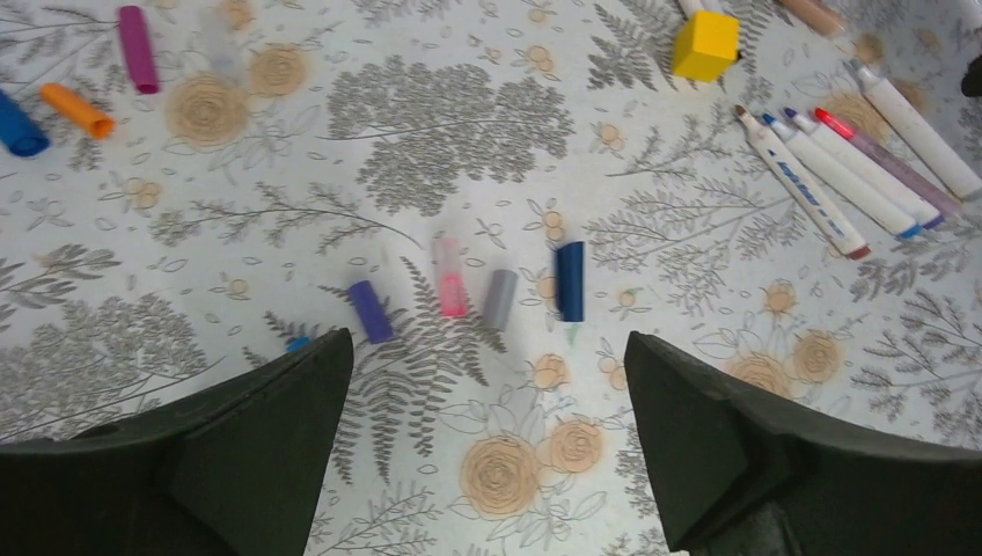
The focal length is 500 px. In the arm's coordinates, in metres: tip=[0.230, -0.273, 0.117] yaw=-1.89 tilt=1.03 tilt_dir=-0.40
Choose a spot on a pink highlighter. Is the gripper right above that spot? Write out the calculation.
Pink highlighter: at (452, 292)
Going straight down, the gripper lands at: (459, 351)
Gap right in the image ≈ -0.004 m
Gap up in the image ≈ 0.029 m
Image right, in the arm's axes = (cos(yaw), sin(yaw)) = (cos(-1.89), sin(-1.89)) = (-0.314, -0.949)
Image up, in the arm's axes = (-sin(yaw), cos(yaw)) = (0.949, -0.314)
Move = gap right × image right + gap up × image up = -0.004 × (-0.314, -0.949) + 0.029 × (0.949, -0.314) = (0.029, -0.005) m
Goal = tip + move = (0.230, -0.273) + (0.029, -0.005) = (0.259, -0.278) m
Length of the move = √(0.029² + (-0.005)²) = 0.029 m
Lined up (within 0.02 m)? 0.029 ≥ 0.02, so no
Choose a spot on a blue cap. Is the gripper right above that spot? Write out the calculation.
Blue cap: at (366, 304)
Going straight down, the gripper lands at: (459, 351)
Gap right in the image ≈ -0.046 m
Gap up in the image ≈ 0.023 m
Image right, in the arm's axes = (cos(yaw), sin(yaw)) = (cos(-1.89), sin(-1.89)) = (-0.314, -0.949)
Image up, in the arm's axes = (-sin(yaw), cos(yaw)) = (0.949, -0.314)
Move = gap right × image right + gap up × image up = -0.046 × (-0.314, -0.949) + 0.023 × (0.949, -0.314) = (0.036, 0.036) m
Goal = tip + move = (0.230, -0.273) + (0.036, 0.036) = (0.266, -0.237) m
Length of the move = √(0.036² + 0.036²) = 0.051 m
Lined up (within 0.02 m)? 0.051 ≥ 0.02, so no
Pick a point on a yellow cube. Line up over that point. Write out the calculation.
Yellow cube: at (706, 41)
Going straight down, the gripper lands at: (459, 351)
Gap right in the image ≈ 0.129 m
Gap up in the image ≈ 0.167 m
Image right, in the arm's axes = (cos(yaw), sin(yaw)) = (cos(-1.89), sin(-1.89)) = (-0.314, -0.949)
Image up, in the arm's axes = (-sin(yaw), cos(yaw)) = (0.949, -0.314)
Move = gap right × image right + gap up × image up = 0.129 × (-0.314, -0.949) + 0.167 × (0.949, -0.314) = (0.118, -0.175) m
Goal = tip + move = (0.230, -0.273) + (0.118, -0.175) = (0.348, -0.448) m
Length of the move = √(0.118² + (-0.175)²) = 0.211 m
Lined up already (within 0.02 m)? 0.211 ≥ 0.02, so no
